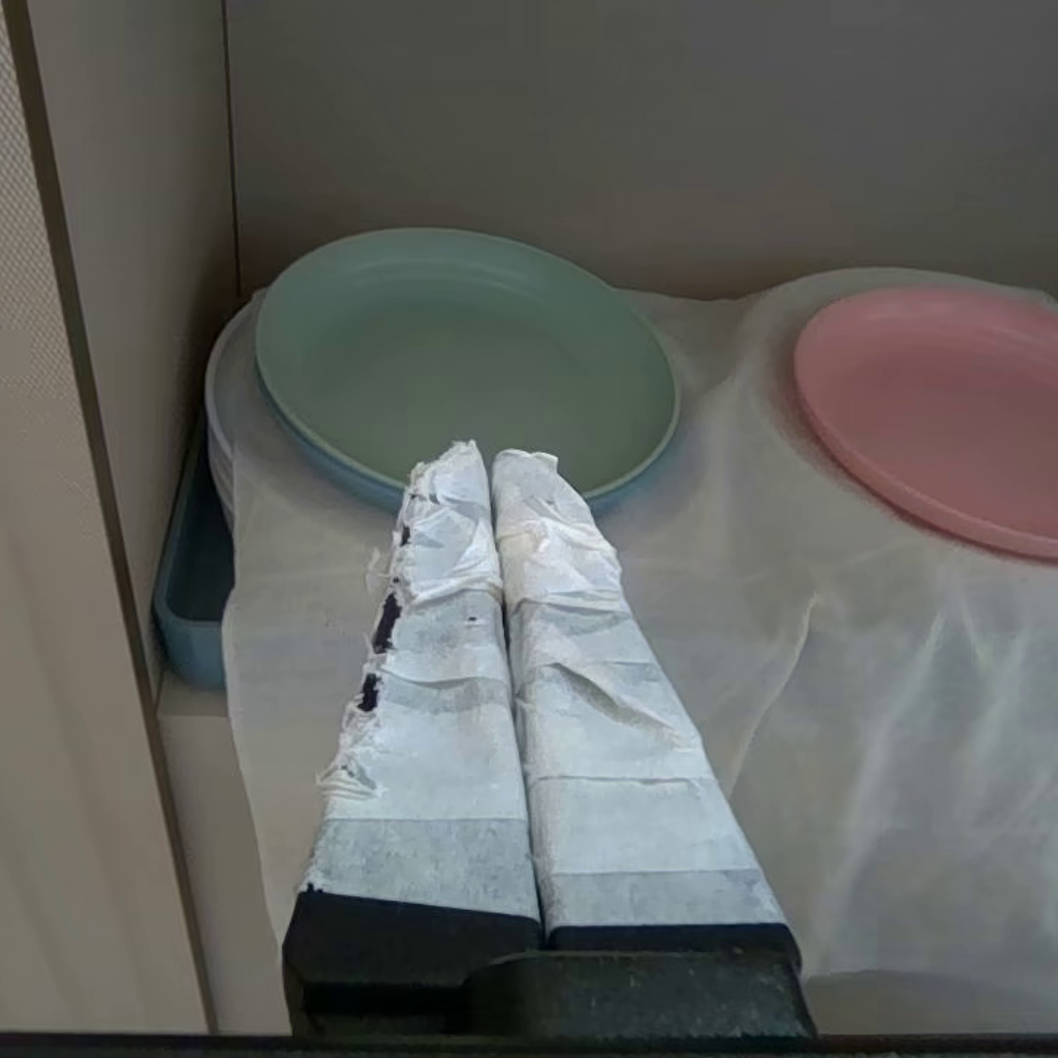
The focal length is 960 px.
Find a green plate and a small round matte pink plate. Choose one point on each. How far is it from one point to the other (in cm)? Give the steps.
Green plate: pixel (443, 340), depth ≈ 47.5 cm
Small round matte pink plate: pixel (998, 416), depth ≈ 47.9 cm
Offset in the image plane ≈ 28.5 cm
Depth offset = 47.9 - 47.5 = 0.4 cm
Straight-line distance = sqrt(offset in the image plane^2 + depth offset^2) = sqrt(28.5^2 + 0.4^2) = 28.5 cm
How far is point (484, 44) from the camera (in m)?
0.529
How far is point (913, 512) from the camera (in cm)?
41.5
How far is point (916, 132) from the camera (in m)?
0.565
